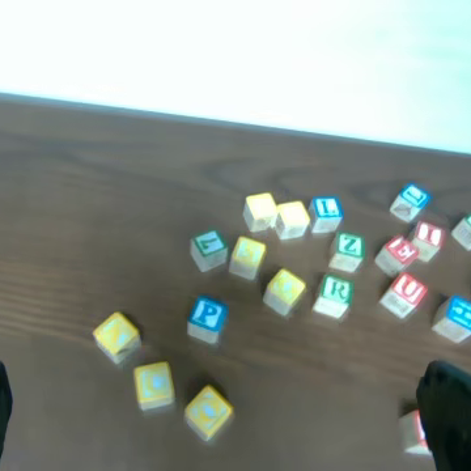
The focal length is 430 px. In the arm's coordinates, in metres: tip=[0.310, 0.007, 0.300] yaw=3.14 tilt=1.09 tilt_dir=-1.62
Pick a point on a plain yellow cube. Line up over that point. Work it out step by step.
Plain yellow cube: pixel (153, 378)
Where the gripper would land: below the image
Offset right in the image ≈ -0.024 m
Offset up in the image ≈ 0.087 m
Image right, in the arm's axes = (cos(yaw), sin(yaw)) = (cos(3.14), sin(3.14)) = (-1.000, 0.002)
Image up, in the arm's axes = (-sin(yaw), cos(yaw)) = (-0.002, -1.000)
Move = offset right × image right + offset up × image up = -0.024 × (-1.000, 0.002) + 0.087 × (-0.002, -1.000) = (0.024, -0.087) m
Goal = tip + move = (0.310, 0.007) + (0.024, -0.087) = (0.334, -0.080) m
Distance to move = √(0.024² + (-0.087)²) = 0.090 m
Lined up already (within 0.02 m)? 0.090 ≥ 0.02, so no
